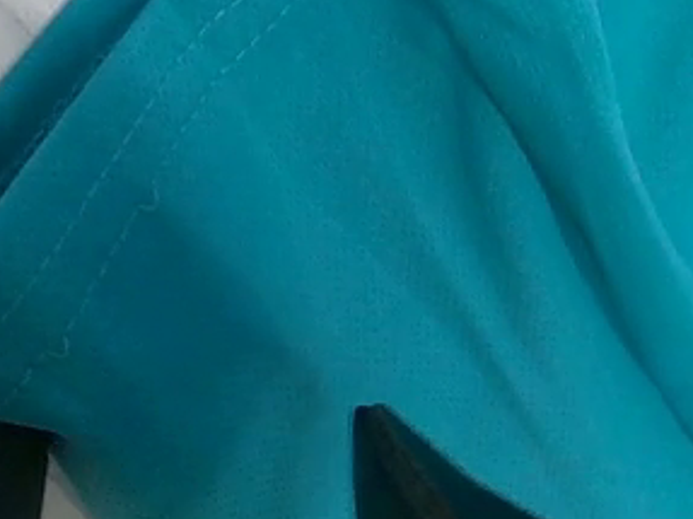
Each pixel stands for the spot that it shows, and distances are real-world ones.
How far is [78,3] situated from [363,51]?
45mm

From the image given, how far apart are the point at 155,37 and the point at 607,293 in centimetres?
10.0

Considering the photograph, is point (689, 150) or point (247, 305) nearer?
point (247, 305)

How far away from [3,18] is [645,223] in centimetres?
11.6

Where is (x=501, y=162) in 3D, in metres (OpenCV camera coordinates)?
(0.026, -0.017, 0.170)

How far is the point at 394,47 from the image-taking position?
0.155m

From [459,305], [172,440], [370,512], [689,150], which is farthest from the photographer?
[689,150]

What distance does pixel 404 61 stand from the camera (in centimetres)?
15.7

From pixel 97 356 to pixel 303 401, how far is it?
1.49 inches

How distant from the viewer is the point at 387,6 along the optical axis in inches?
5.99

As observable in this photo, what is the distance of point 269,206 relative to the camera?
5.99 inches

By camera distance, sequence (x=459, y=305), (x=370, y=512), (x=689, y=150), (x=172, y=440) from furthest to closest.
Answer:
(x=689, y=150)
(x=459, y=305)
(x=172, y=440)
(x=370, y=512)

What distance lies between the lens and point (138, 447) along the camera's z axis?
149mm

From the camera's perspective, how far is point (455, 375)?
0.180 metres

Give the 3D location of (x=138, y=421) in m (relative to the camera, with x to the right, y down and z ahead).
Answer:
(-0.033, 0.026, 0.148)

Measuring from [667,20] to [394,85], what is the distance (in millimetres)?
62

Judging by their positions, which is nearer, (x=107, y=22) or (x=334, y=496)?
(x=107, y=22)

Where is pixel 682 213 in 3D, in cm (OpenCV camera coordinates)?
(6.7, -0.9, 20.1)

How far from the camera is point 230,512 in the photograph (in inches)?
6.32

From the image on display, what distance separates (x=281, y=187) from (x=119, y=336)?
35 millimetres

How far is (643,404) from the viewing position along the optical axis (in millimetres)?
206

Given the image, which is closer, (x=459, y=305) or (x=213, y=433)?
(x=213, y=433)

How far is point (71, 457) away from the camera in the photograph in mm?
146
